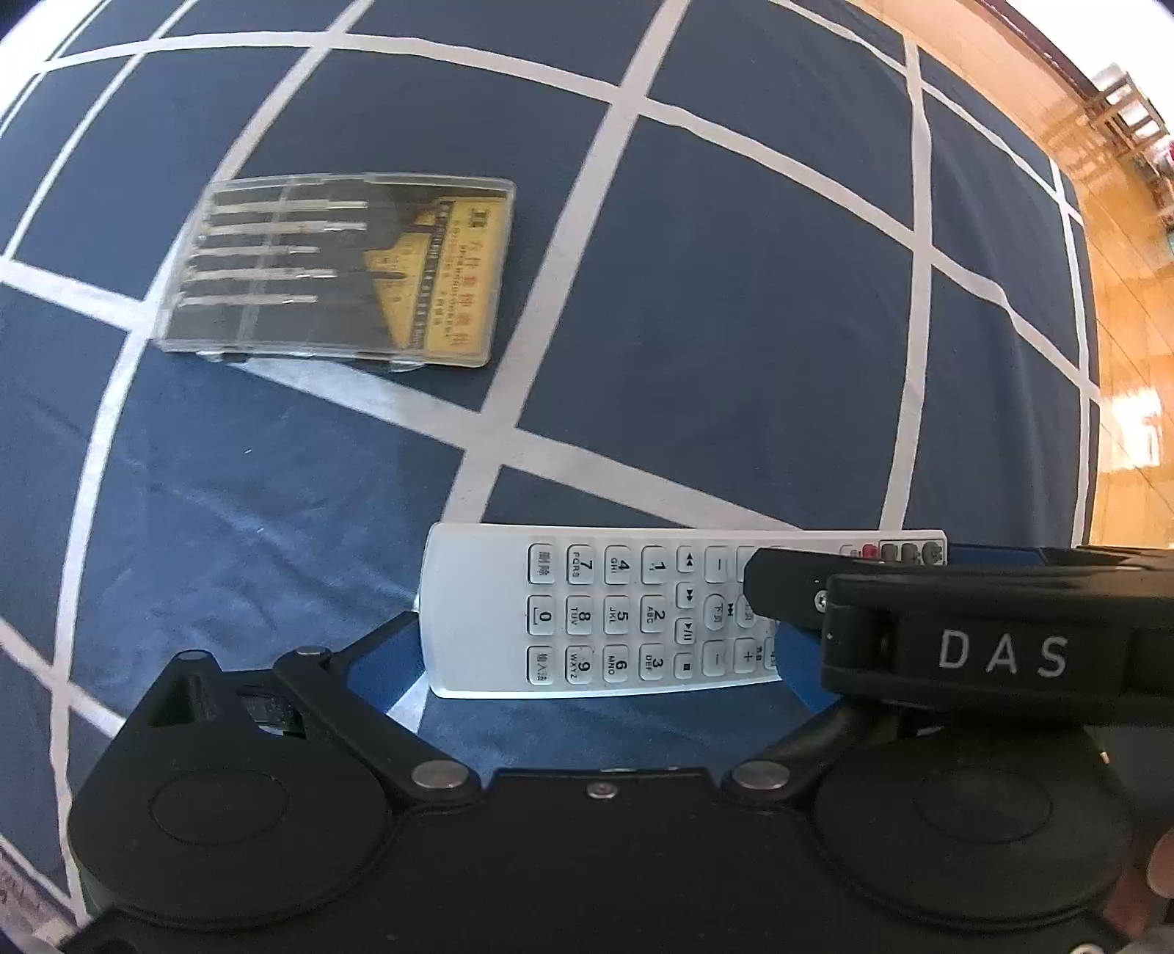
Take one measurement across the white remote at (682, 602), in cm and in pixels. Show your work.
Physical size ≈ 4.3 cm
Edges: (681, 690), (683, 529)
Apparent size = √((683 − 681)² + (690 − 529)²) = 161 px
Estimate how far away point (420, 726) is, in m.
0.153
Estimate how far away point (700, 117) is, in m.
0.191
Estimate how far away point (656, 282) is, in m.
0.179
